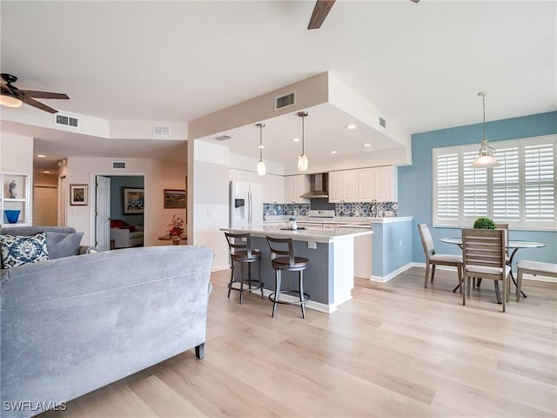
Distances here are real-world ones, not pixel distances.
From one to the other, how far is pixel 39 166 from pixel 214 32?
28.3 ft

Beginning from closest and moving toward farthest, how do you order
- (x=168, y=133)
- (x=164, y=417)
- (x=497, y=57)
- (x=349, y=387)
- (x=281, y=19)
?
(x=164, y=417) → (x=349, y=387) → (x=281, y=19) → (x=497, y=57) → (x=168, y=133)

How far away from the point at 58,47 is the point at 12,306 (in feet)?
8.58

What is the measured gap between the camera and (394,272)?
4988mm

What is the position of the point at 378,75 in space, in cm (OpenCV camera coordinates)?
(118, -159, 325)

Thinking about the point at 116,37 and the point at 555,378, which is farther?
the point at 116,37

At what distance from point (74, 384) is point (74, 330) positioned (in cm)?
31

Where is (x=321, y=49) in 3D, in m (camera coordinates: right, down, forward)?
(0.43, -1.58, 2.72)

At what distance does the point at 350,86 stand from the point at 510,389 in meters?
3.34

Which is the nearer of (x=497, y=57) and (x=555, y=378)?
(x=555, y=378)

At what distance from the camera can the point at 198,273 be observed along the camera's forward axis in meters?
2.03

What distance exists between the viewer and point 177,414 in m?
1.58

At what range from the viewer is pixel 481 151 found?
12.6 ft

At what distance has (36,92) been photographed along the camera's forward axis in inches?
122

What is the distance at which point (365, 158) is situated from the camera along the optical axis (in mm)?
6160

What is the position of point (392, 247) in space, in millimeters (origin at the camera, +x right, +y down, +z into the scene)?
(2053, 695, 4914)

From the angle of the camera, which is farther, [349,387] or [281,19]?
[281,19]

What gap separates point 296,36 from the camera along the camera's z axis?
2.50m

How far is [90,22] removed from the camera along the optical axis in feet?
7.61

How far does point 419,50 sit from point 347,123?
1.34 meters

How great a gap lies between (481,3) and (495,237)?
2.46 metres

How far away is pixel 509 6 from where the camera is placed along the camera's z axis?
7.13 feet

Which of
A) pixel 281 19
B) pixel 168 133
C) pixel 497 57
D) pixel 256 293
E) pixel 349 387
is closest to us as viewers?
pixel 349 387
